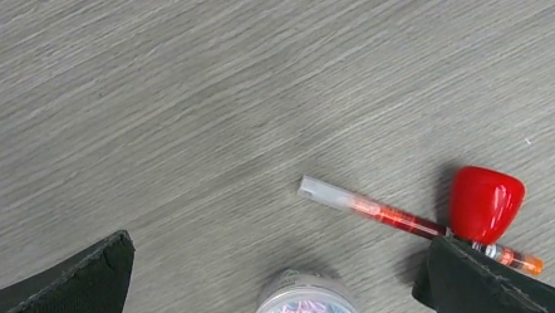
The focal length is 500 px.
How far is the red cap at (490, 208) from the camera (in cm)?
24.2
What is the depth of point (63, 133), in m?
0.270
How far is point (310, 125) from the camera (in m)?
0.271
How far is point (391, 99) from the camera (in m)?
0.270
